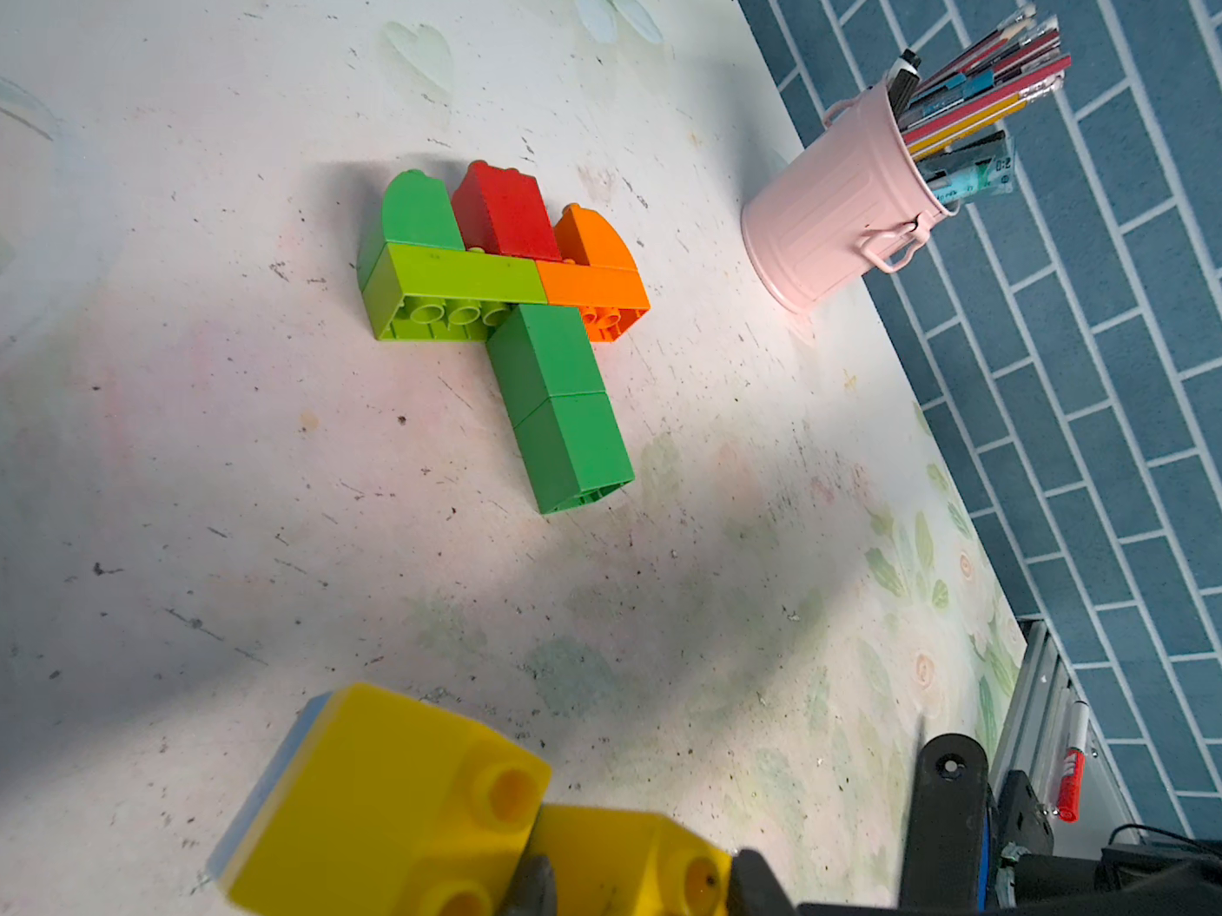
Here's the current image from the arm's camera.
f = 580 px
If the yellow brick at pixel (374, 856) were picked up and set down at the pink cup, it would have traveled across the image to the right.
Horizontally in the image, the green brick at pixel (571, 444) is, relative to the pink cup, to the left.
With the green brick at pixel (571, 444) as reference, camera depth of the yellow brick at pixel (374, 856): closer.
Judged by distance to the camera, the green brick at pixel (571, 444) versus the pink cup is closer.
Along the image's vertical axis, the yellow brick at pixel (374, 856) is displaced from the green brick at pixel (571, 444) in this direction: down.
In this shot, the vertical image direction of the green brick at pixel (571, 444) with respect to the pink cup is down.
